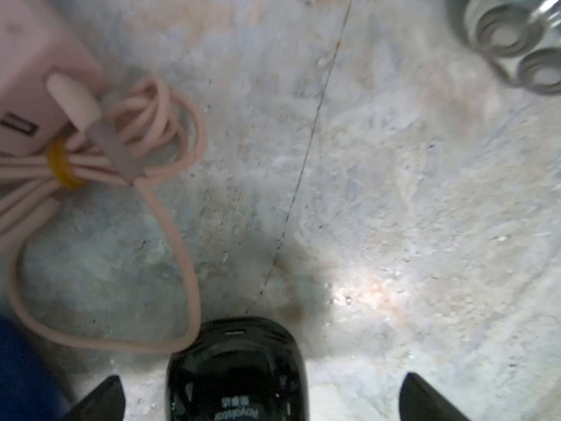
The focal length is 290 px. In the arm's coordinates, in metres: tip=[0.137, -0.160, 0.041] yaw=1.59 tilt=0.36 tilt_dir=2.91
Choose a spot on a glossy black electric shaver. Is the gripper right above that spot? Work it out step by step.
Glossy black electric shaver: pixel (238, 402)
Going straight down, the gripper lands at: (258, 359)
Offset right in the picture ≈ -0.008 m
Offset up in the picture ≈ -0.013 m
Picture right, in the arm's axes = (cos(yaw), sin(yaw)) = (cos(1.59), sin(1.59)) = (-0.019, 1.000)
Picture up, in the arm's axes = (-sin(yaw), cos(yaw)) = (-1.000, -0.019)
Move = offset right × picture right + offset up × picture up = -0.008 × (-0.019, 1.000) + (-0.013) × (-1.000, -0.019) = (0.013, -0.008) m
New position = tip + move = (0.137, -0.160) + (0.013, -0.008) = (0.150, -0.168) m
Length of the move = √(0.013² + (-0.008)²) = 0.015 m
Lined up (within 0.02 m)? 0.015 < 0.02, so yes
